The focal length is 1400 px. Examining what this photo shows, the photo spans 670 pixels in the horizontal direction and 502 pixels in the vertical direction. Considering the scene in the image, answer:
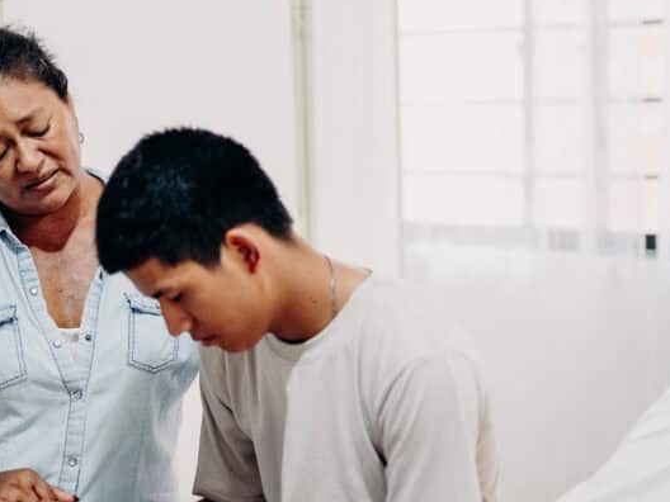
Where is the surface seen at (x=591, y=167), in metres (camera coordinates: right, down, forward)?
(0.69, -0.22, 3.78)

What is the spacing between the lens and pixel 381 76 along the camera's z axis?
3.52m

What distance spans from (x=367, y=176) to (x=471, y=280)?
1.12 m

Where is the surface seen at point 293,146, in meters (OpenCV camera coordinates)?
(-0.08, -0.21, 2.83)

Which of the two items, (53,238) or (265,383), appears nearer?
(265,383)

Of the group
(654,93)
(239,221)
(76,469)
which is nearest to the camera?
(239,221)

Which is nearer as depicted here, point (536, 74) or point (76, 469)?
point (76, 469)

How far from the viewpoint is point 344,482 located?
1.56m

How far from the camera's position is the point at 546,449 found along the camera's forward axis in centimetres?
402

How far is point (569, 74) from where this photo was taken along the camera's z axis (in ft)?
12.6

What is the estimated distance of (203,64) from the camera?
2.68 meters

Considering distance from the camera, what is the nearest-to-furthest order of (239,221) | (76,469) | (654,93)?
(239,221) → (76,469) → (654,93)

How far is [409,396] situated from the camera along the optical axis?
1478 millimetres

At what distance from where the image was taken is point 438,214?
4.21 meters

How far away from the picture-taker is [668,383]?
12.2 feet

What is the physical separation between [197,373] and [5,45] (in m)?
0.54

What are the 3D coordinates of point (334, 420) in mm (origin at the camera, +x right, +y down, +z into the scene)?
(-1, 187, 1546)

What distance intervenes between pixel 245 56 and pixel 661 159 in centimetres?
137

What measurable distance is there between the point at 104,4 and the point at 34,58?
2.37 ft

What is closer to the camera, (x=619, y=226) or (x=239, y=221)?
(x=239, y=221)

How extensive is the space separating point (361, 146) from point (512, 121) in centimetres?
104

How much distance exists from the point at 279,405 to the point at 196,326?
18 centimetres

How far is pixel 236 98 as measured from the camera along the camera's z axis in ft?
8.96
